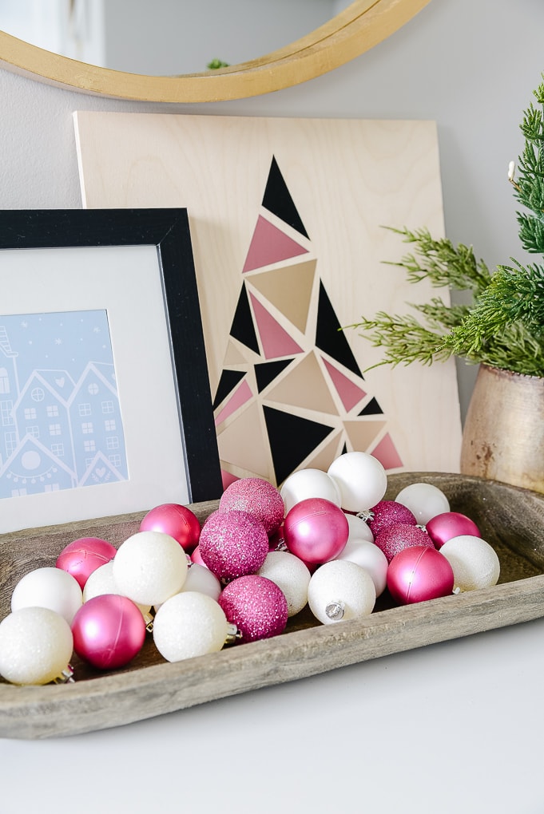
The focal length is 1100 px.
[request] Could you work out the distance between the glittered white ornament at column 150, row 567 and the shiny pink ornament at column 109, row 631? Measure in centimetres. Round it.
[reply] 6
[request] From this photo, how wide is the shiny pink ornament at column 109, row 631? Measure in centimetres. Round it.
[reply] 6
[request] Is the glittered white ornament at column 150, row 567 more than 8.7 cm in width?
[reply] No
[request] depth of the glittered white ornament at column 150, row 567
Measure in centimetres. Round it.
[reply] 89
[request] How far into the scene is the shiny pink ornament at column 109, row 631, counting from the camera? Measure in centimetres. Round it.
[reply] 86
